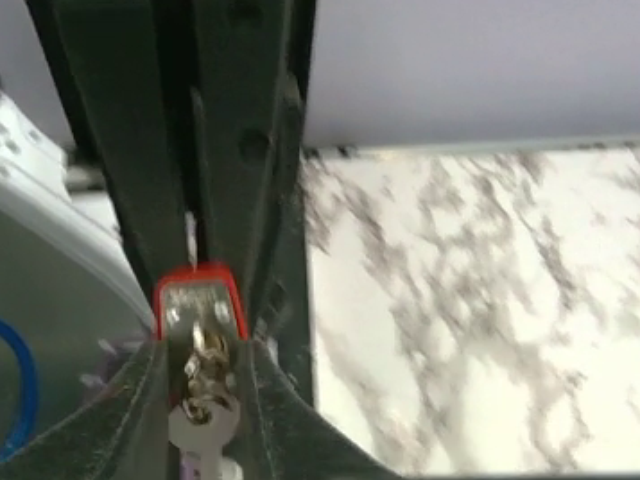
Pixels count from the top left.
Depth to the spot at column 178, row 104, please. 17 cm or so.
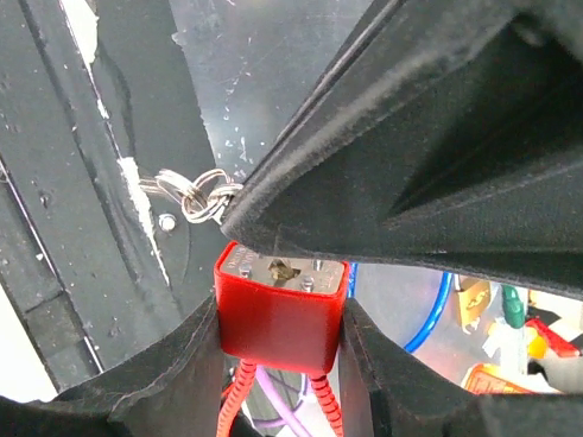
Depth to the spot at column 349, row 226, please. 9 cm or so.
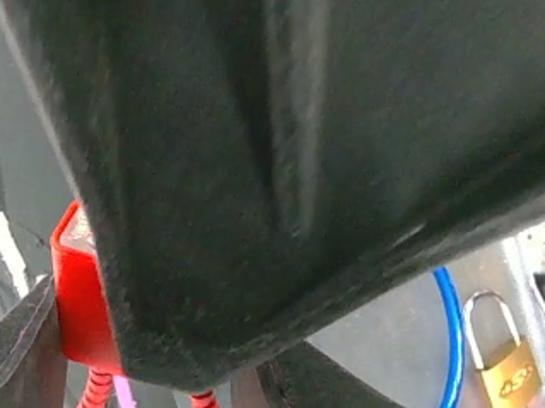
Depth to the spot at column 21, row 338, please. 10 cm or so.
